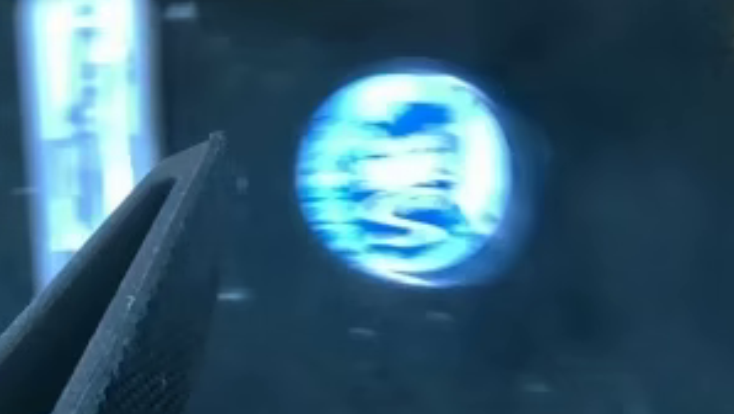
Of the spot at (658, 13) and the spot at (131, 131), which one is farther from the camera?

the spot at (131, 131)

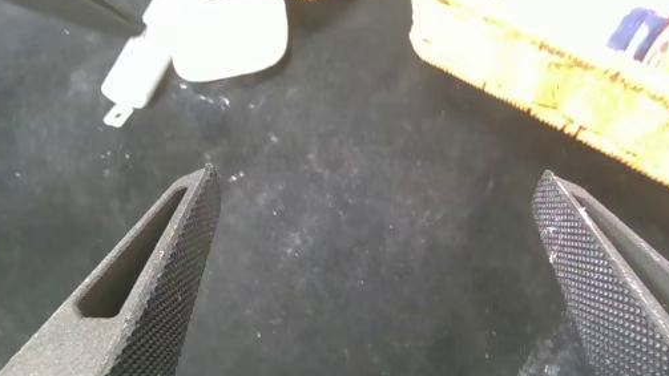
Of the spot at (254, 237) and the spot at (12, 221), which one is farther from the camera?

the spot at (12, 221)

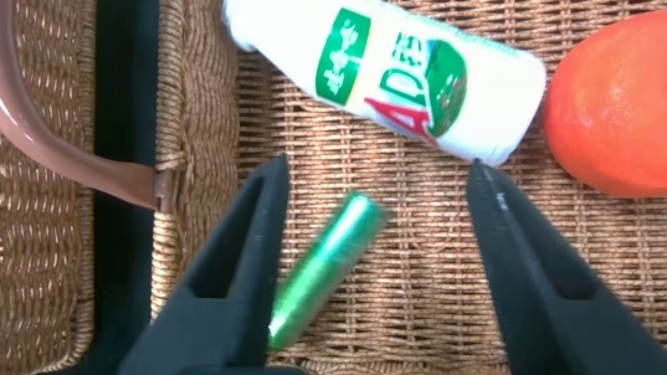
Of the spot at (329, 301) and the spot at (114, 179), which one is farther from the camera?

the spot at (329, 301)

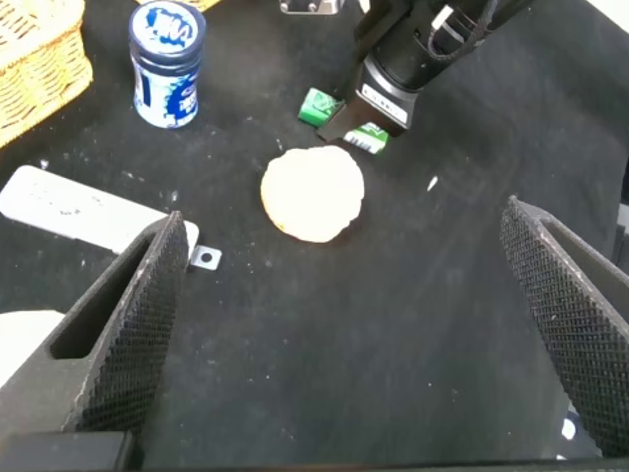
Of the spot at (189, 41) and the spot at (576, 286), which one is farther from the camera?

the spot at (189, 41)

